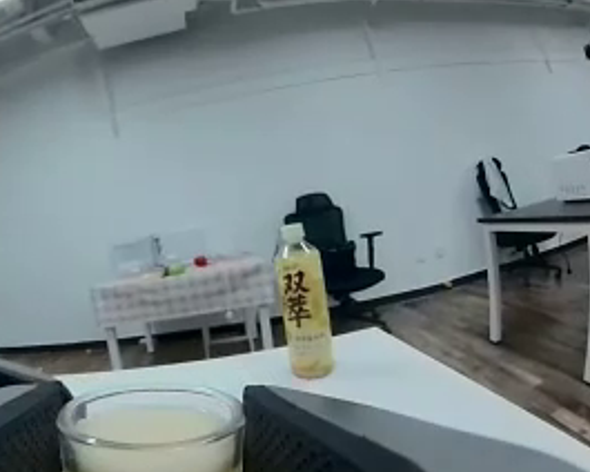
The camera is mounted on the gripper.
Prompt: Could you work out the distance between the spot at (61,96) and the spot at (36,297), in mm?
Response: 2017 millimeters.

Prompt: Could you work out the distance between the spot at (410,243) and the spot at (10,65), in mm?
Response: 4361 millimeters.

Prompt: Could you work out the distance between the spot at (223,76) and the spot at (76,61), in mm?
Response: 1466 millimeters.

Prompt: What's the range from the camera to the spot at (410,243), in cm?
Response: 334.8 centimeters.

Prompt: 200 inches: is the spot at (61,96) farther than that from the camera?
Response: Nope.

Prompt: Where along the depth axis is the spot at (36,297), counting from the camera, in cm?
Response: 249.1 centimeters.

